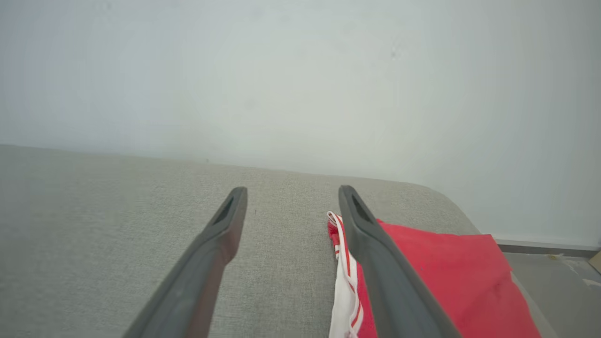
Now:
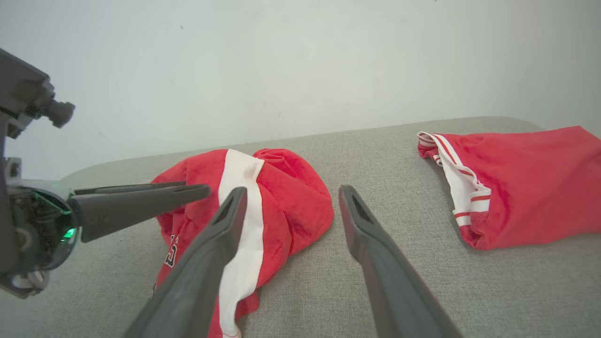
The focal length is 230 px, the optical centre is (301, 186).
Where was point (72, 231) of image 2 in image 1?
out of view
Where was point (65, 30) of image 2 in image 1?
out of view
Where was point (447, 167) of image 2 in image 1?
[340, 271]
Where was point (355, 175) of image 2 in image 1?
[248, 250]
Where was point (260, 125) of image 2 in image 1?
[189, 137]
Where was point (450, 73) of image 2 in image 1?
[393, 131]
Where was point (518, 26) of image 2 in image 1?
[462, 102]
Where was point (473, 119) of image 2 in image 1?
[400, 188]
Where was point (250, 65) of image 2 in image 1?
[182, 71]
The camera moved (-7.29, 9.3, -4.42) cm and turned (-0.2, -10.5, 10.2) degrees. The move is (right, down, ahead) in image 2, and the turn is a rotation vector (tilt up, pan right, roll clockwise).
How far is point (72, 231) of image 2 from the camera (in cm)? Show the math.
Same point in image 1: out of view, so can't triangulate
Depth by eye ≈ 12.0 cm
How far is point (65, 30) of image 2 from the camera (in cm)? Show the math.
Same point in image 1: out of view, so can't triangulate
Depth by eye ≈ 55.7 cm
